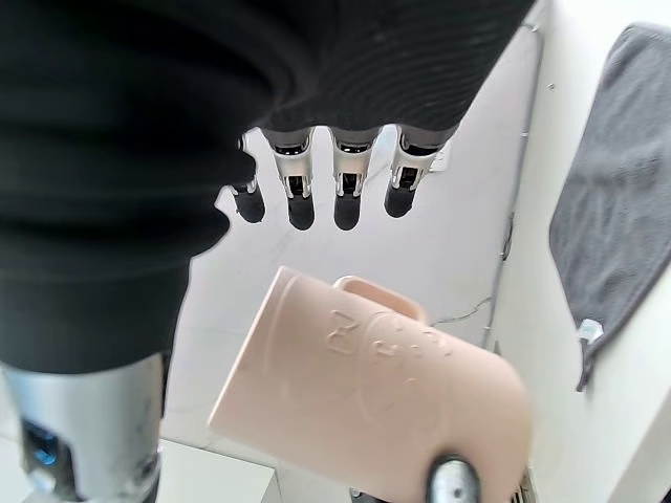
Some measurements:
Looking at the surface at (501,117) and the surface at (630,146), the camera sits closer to the surface at (630,146).
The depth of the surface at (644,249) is 30.7 cm.
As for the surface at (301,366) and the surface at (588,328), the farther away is the surface at (588,328).
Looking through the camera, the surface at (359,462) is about 16.8 cm away.
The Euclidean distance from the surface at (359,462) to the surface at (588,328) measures 37.6 cm.
